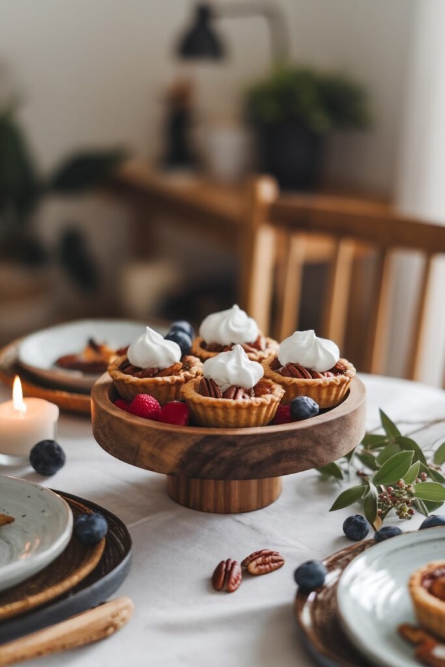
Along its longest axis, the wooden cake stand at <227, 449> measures 0.188 m.
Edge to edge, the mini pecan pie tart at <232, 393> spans 0.076 m.
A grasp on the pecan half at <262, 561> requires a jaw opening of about 0.019 m.
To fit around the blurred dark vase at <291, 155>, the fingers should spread 0.166 m.
